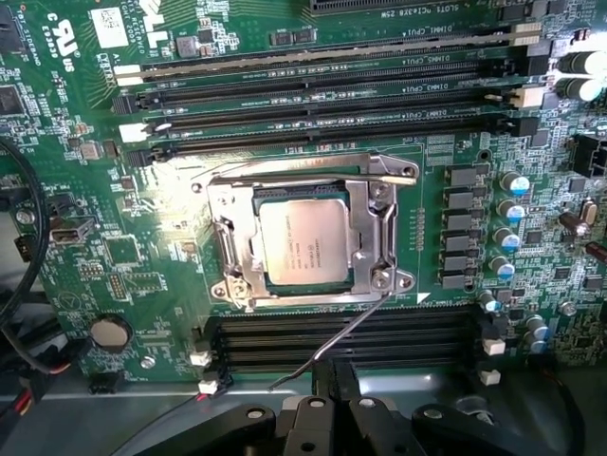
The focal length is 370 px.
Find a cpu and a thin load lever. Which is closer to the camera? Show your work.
Cpu: pixel (305, 242), depth ≈ 17.2 cm
Thin load lever: pixel (346, 331), depth ≈ 19.3 cm
Compare the depths: 17.2 < 19.3
Closer: cpu
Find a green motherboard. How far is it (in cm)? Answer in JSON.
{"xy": [115, 246], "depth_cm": 18.8}
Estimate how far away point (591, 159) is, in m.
0.148
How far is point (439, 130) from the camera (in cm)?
15.3
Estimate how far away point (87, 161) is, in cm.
16.9
